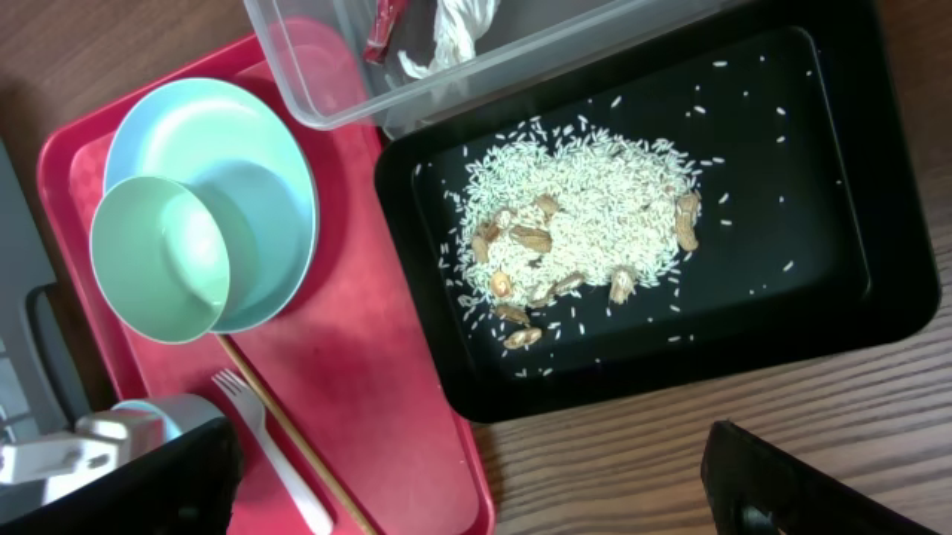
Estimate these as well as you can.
Moving straight along its axis, the tool tip reaches the level of the chopstick at x=226, y=342 after 251 millimeters.
The gap from the gripper tips to the black tray at x=854, y=297 is around 291 millimeters.
The off-center distance of the chopstick at x=226, y=342 from the gripper centerline is 197 millimeters left.
